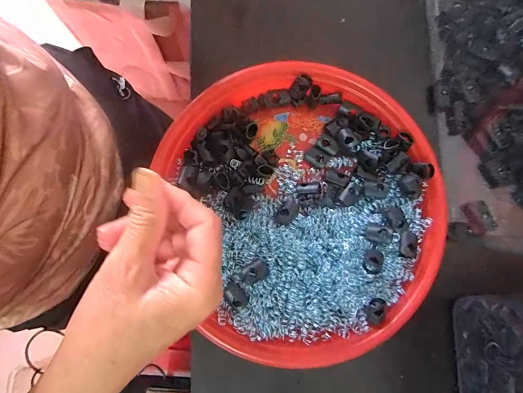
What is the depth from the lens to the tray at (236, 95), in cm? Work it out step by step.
Opposite edges: (299, 60), (299, 368)
Physical size across the view ≈ 25.8 cm
Size in the image = 368 − 60 = 308 px
Focal length ≈ 320 px
Distance = focal length × physical size ÷ size in the image = 320 × 25.8 ÷ 308 = 26.8 cm
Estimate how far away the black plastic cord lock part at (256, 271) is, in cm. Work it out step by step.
Opposite edges: (242, 280), (267, 263)
Physical size across the view ≈ 2.4 cm
Size in the image = √((267 − 242)² + (280 − 263)²) = 30 px
Distance = focal length × physical size ÷ size in the image = 320 × 2.4 ÷ 30 = 25.6 cm
